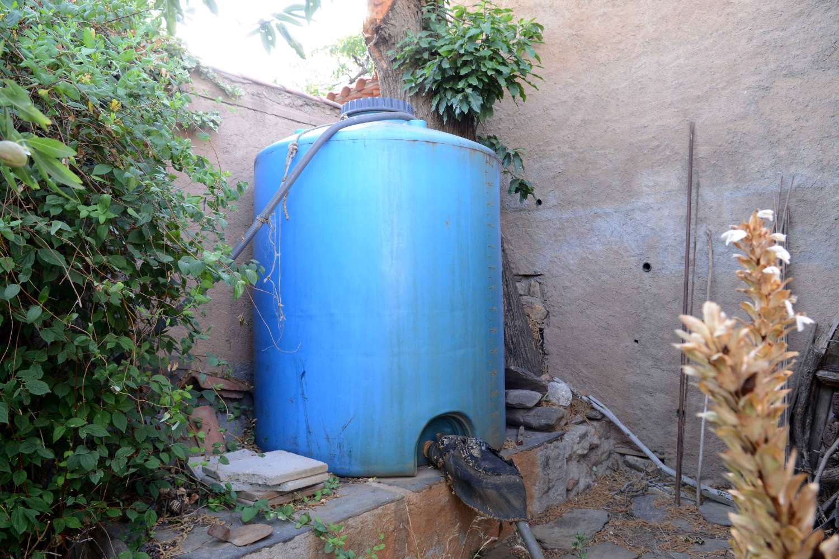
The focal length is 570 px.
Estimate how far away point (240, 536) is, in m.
1.816
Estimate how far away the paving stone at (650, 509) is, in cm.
315.8
